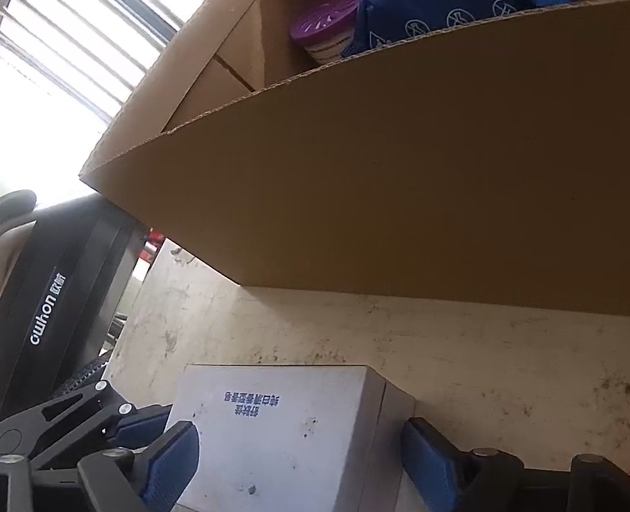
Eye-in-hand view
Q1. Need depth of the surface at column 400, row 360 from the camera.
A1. 188 mm

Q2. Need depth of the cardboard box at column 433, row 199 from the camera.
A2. 126 mm

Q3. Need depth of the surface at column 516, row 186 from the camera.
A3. 106 mm

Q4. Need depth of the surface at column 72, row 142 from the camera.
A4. 1536 mm

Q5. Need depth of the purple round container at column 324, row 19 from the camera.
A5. 287 mm

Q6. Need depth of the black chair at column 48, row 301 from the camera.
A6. 493 mm

